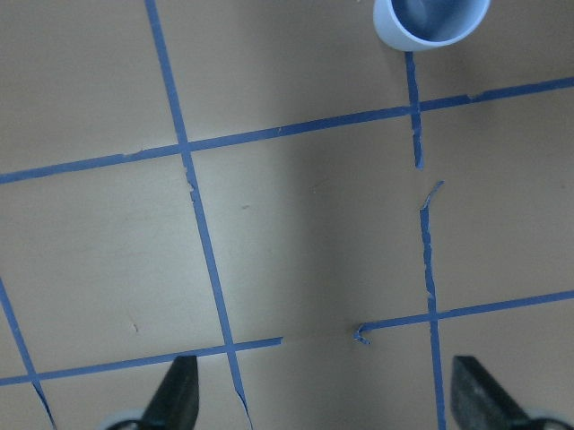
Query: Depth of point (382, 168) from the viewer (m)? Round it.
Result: 0.44 metres.
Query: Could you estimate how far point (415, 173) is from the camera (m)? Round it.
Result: 0.44 metres.
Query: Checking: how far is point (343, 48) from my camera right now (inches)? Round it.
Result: 16 inches.
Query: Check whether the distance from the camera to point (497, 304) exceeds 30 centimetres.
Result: Yes.
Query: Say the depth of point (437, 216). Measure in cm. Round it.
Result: 45 centimetres.
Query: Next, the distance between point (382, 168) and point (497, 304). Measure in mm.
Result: 211 millimetres.
